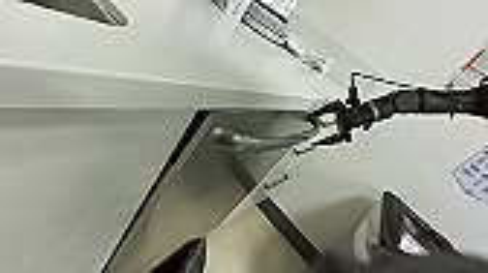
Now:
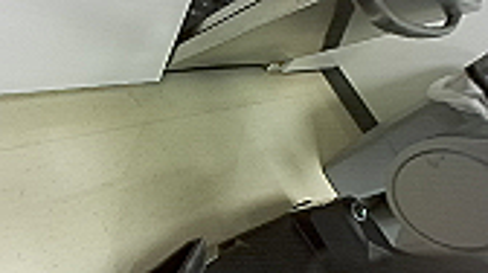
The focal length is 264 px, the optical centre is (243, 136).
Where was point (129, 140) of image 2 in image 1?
out of view
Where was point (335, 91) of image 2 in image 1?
[271, 222]
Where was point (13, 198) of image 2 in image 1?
out of view
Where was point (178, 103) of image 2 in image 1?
out of view
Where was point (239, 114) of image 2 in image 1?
out of view
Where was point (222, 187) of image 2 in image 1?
out of view
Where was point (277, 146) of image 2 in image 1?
out of view
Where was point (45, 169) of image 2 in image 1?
out of view
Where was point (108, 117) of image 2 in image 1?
out of view
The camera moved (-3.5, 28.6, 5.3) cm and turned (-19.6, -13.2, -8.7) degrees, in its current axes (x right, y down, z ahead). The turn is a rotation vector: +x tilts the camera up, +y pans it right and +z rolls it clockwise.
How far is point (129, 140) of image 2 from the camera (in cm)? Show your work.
Same point in image 1: out of view, so can't triangulate
Estimated depth ≈ 83.0 cm
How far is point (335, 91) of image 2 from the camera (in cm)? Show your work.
Same point in image 1: (271, 222)
Lens distortion: small
Corrected for the turn = (271, 222) rotated by (19.6, 13.2, 8.7) degrees = (326, 138)
Disparity in y = 138 - 91 = 47 px
Pixels from centre = 138 - 136 = 2 px
Depth = (focal length · move down - pixels from centre · move ahead) / disparity = (264 · 28.6 - 2 · 5.3) / 47 = (7550.4 - 10.6) / 47 = 7539.8 / 47 = 160.4 cm
